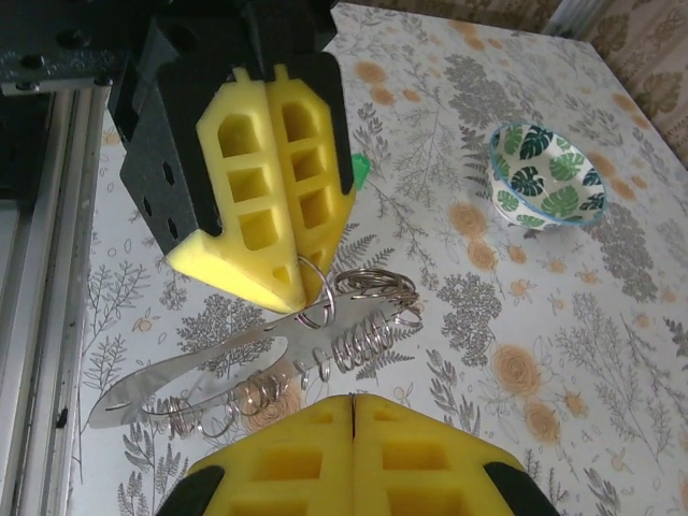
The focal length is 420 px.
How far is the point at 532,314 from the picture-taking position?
368 mm

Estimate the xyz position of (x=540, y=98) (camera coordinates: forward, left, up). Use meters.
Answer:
(0.562, -0.261, 0.215)

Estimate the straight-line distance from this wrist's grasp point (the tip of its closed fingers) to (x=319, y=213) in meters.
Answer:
0.058

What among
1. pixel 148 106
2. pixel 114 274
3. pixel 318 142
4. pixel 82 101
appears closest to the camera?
pixel 148 106

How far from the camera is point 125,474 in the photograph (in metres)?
0.233

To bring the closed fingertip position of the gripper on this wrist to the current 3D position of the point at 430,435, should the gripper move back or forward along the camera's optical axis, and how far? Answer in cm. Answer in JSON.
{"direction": "back", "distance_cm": 2.2}

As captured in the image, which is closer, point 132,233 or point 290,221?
point 290,221

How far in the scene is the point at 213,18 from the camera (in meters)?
0.097

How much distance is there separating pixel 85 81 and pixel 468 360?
0.986 feet

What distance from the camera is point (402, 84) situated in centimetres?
49.4

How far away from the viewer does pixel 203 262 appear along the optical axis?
0.107 meters

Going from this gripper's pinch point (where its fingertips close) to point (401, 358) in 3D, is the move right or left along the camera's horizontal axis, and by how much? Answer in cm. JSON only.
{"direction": "right", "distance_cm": 3.9}

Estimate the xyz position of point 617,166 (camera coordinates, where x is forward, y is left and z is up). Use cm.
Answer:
(52.6, -34.2, 11.6)

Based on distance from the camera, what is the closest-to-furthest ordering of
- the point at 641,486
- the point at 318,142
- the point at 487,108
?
the point at 318,142
the point at 641,486
the point at 487,108

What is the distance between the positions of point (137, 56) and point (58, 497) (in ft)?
0.779

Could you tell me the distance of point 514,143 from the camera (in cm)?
42.5

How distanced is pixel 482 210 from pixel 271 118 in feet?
1.145

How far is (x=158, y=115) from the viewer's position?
9.2 centimetres

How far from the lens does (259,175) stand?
107 mm

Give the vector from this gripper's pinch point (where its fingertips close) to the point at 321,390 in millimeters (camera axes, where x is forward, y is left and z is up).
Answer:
(193, 18, -55)

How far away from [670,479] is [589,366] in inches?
3.76

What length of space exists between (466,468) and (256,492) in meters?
0.030

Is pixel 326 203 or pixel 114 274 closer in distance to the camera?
pixel 326 203

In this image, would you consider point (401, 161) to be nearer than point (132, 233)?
No

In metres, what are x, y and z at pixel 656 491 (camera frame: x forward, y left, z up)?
(0.312, -0.232, -0.176)

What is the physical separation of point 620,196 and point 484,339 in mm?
297

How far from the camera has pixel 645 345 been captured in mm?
384
